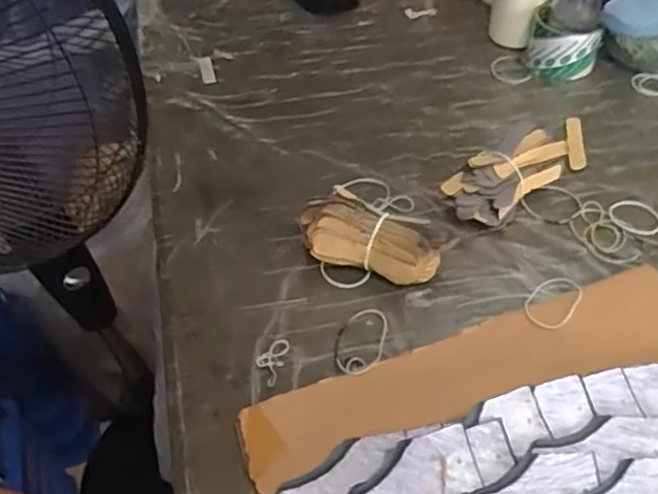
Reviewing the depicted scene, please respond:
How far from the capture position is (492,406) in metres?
0.41

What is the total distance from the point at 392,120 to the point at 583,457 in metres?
0.43

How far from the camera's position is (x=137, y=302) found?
3.013 ft

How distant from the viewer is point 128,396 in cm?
107.6

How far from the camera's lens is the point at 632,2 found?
69.7cm

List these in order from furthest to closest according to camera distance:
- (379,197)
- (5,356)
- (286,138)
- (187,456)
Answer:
(5,356) > (286,138) > (379,197) > (187,456)

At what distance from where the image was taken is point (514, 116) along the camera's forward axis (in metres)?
0.71

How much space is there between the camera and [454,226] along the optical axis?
59.5cm

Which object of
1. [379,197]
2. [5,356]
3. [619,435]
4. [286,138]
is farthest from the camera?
[5,356]

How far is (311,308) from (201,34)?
0.47m

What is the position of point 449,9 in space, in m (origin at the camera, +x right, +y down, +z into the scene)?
(0.166, -0.326, 0.868)

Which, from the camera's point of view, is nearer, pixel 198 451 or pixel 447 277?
pixel 198 451

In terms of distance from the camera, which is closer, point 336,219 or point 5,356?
point 336,219

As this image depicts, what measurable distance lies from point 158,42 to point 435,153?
393mm

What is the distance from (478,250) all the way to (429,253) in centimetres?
6.2

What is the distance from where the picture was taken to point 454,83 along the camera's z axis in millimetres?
758

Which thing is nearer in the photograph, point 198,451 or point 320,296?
point 198,451

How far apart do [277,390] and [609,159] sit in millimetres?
424

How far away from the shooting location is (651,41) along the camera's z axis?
709 mm

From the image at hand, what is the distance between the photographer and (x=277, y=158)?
0.66 metres

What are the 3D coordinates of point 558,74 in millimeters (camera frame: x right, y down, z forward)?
(273, -205, 742)

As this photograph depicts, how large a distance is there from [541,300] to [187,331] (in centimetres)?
29.4

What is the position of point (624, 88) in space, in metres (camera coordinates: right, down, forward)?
(0.348, -0.187, 0.730)
